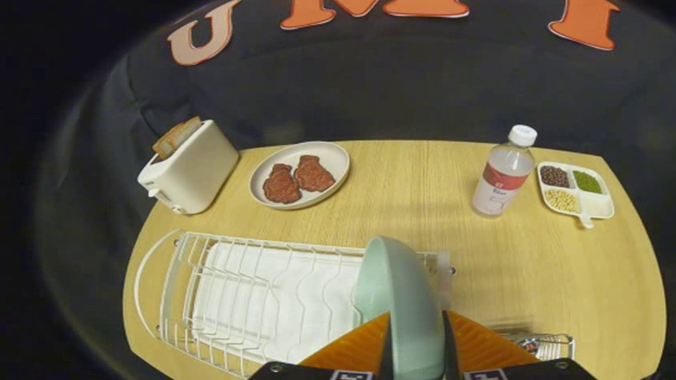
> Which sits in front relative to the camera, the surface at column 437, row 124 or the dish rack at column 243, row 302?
dish rack at column 243, row 302
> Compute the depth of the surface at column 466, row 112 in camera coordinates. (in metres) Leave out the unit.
0.473
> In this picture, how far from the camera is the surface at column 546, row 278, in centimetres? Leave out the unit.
26.3
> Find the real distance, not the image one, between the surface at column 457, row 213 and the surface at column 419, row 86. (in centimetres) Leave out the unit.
27.1
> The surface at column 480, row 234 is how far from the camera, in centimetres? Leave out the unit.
34.4
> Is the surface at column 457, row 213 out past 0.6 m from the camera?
No
